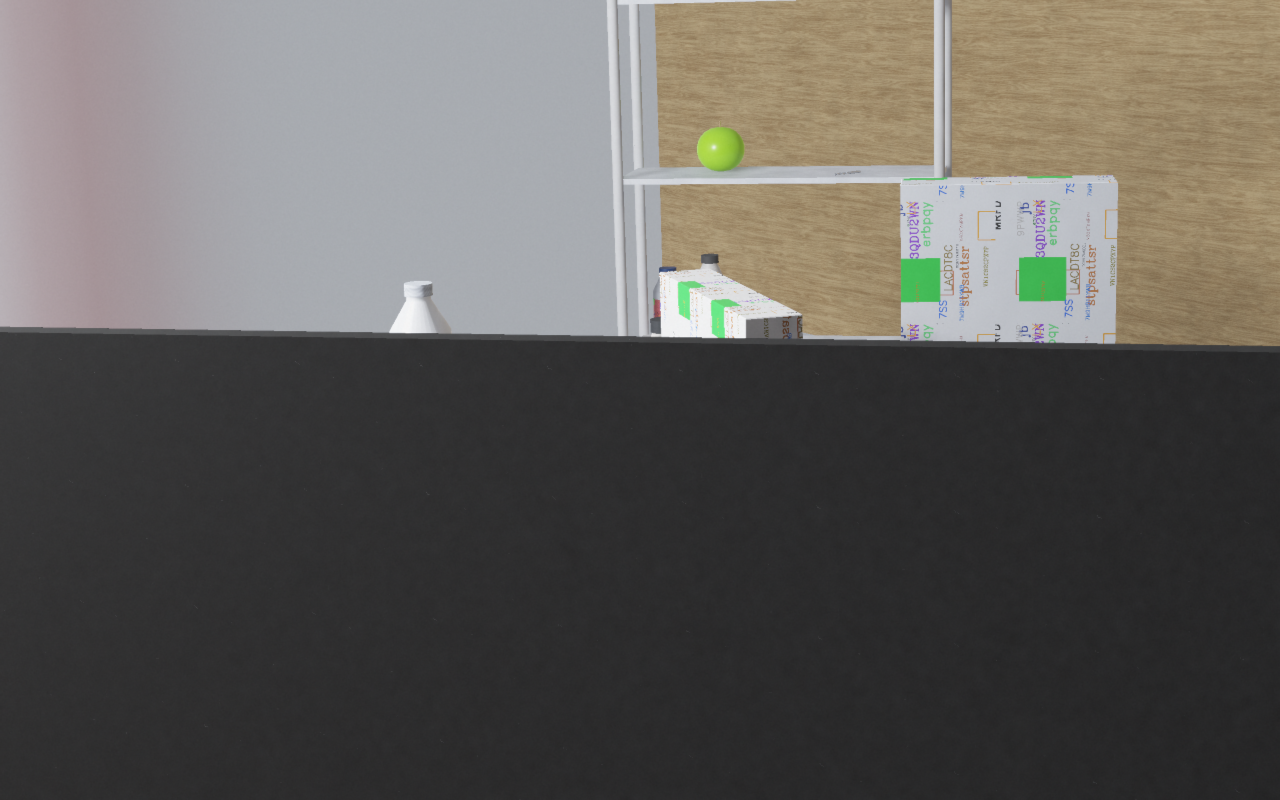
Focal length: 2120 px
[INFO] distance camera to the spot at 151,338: 5 ft
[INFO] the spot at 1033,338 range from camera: 7 ft
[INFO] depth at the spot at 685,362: 4 ft
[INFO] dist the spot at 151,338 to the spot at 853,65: 17 ft
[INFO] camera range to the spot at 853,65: 21 ft
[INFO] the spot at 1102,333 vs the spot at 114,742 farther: the spot at 1102,333
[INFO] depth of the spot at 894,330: 21 ft
